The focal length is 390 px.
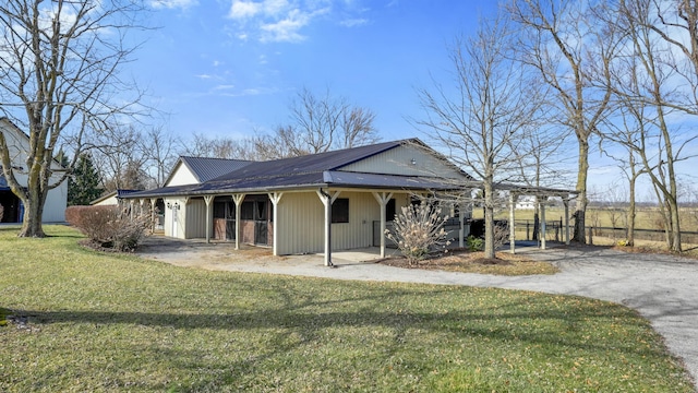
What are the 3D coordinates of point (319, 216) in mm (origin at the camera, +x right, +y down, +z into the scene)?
(-1059, 713, 13812)

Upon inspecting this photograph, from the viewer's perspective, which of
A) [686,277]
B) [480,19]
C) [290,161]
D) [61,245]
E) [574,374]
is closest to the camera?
[574,374]

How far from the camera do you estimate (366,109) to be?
39.7 m

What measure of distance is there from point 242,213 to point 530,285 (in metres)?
11.7

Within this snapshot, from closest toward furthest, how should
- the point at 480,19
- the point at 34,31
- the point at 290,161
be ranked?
the point at 34,31 < the point at 480,19 < the point at 290,161

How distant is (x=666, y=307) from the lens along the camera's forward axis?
6.35 m

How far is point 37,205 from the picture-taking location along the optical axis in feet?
51.2

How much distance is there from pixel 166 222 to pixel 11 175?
7.07 metres

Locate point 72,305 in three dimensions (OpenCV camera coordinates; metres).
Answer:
(-4.05, 1.59, 5.73)

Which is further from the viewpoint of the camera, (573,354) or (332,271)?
(332,271)

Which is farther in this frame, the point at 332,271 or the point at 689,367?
the point at 332,271

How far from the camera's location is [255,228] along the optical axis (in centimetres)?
1540

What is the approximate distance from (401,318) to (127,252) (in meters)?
10.9

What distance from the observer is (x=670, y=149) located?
14430 millimetres

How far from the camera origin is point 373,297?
257 inches

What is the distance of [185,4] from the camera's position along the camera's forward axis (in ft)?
21.9

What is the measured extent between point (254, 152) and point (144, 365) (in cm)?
4337

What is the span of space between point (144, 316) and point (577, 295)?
7115 mm

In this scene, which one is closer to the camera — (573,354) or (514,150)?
(573,354)

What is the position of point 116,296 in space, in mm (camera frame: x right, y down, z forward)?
(-3747, 1606, 6293)

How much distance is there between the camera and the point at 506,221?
16.6 m

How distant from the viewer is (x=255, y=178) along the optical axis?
55.2 ft

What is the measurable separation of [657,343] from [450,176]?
12467 millimetres
